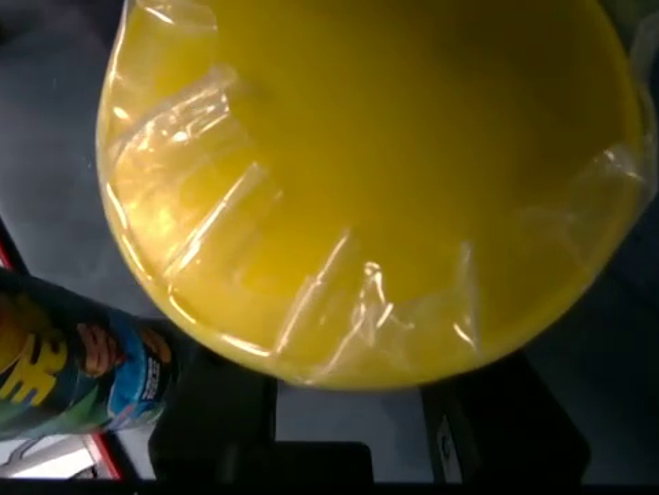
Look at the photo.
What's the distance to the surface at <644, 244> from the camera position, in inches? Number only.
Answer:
9.3
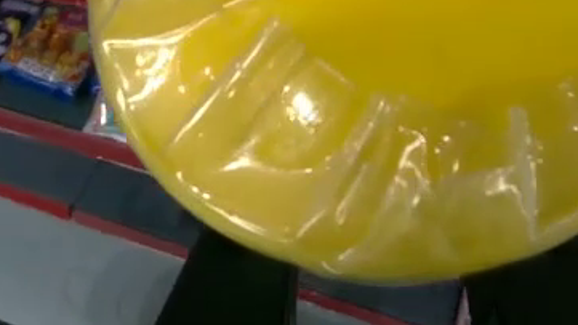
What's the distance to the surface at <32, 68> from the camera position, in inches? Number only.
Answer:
34.2
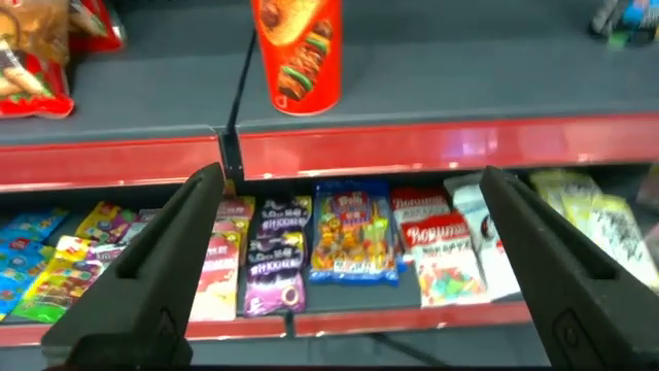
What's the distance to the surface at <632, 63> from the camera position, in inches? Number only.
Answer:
13.0
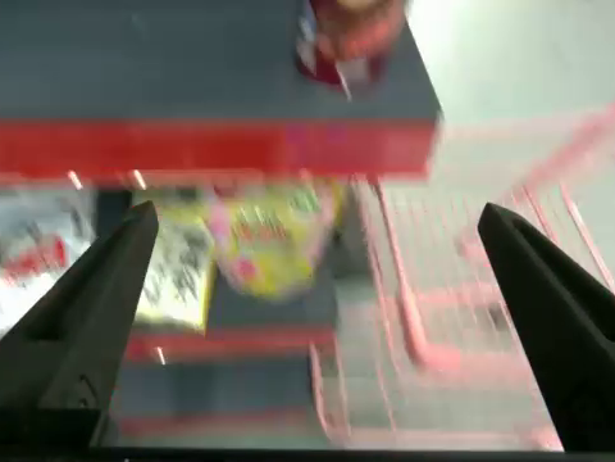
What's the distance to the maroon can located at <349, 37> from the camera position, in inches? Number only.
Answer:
10.1
